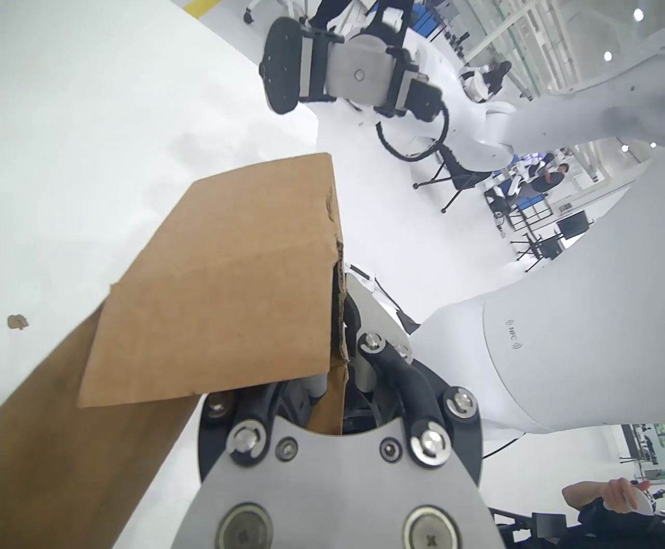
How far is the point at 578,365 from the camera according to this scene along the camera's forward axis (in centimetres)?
24.1

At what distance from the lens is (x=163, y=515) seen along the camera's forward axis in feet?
0.580

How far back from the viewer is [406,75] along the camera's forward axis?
18.9 cm

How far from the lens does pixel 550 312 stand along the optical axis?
0.278m

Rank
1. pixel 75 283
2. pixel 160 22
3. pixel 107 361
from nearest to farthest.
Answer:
pixel 107 361
pixel 75 283
pixel 160 22

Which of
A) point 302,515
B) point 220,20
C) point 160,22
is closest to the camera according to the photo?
point 302,515

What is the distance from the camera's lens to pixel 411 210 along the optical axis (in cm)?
245.3

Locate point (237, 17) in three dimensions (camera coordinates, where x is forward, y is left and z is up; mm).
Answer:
(1681, 746, 1877)

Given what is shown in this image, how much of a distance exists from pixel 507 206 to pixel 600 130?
4.859 metres

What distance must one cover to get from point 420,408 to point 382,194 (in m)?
2.311

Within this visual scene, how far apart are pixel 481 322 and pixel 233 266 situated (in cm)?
36.0

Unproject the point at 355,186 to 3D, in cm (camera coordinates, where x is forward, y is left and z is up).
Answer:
(199.2, -13.1, 70.5)

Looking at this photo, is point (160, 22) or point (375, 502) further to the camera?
point (160, 22)

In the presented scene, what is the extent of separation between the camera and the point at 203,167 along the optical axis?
0.323m

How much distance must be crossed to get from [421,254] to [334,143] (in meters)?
1.197

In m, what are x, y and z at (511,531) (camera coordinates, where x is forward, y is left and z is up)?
(0.632, -0.497, -0.740)

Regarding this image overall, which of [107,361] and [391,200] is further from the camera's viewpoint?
[391,200]

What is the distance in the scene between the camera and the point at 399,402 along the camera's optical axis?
7.2cm

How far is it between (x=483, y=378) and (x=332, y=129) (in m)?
2.224

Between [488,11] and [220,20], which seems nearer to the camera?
[220,20]

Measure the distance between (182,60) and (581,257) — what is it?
61.6cm

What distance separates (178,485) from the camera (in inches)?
7.51

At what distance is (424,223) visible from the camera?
8.258 ft
